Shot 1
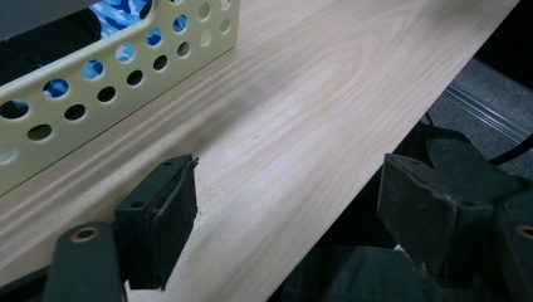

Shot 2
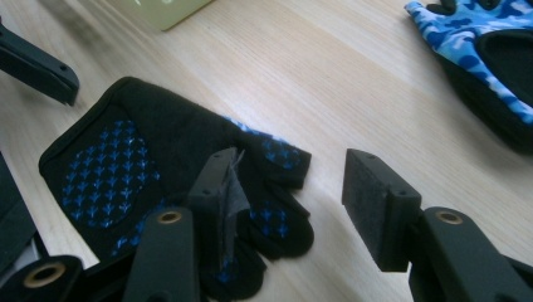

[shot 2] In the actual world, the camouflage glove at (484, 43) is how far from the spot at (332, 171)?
98 millimetres
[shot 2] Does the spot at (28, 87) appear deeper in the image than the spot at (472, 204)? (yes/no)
yes
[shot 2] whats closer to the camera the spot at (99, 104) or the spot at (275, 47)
the spot at (99, 104)
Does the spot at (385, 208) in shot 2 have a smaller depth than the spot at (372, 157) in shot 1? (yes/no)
yes
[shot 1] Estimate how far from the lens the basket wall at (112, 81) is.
119 millimetres
